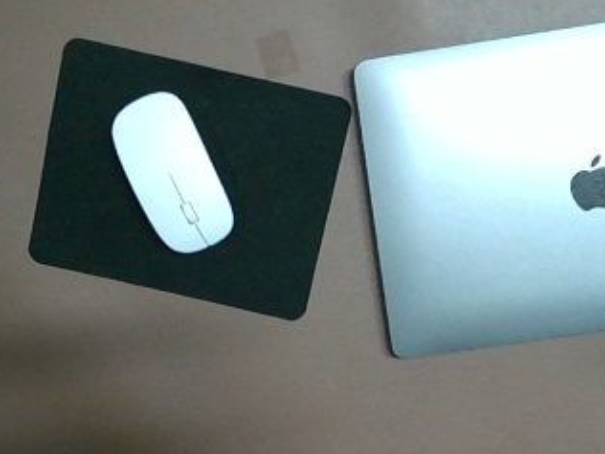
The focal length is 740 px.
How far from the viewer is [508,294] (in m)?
0.524

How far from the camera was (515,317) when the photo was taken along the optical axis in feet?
1.723

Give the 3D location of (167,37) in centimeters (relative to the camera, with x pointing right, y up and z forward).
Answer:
(-9.3, 13.0, 52.5)

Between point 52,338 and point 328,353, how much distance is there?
20.4 centimetres

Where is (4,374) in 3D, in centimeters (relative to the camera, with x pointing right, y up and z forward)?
(-22.3, -11.1, 54.7)

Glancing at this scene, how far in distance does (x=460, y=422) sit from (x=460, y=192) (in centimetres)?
16.9

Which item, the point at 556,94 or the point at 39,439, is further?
the point at 39,439

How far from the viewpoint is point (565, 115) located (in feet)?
1.684

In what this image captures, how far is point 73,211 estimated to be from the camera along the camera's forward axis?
535mm

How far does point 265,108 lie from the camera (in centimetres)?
52.6

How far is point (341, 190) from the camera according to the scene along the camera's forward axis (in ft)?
1.734

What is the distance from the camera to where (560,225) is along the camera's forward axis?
1.703 feet

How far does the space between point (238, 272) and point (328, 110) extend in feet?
0.430

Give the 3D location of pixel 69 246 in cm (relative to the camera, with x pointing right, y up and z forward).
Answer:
(-16.9, -1.4, 53.7)

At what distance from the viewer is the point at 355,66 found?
1.713 ft

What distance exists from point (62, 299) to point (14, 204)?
3.02 inches

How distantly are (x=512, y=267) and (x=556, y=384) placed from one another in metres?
0.095

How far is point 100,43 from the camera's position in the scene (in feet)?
1.726

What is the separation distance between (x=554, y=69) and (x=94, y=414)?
410mm
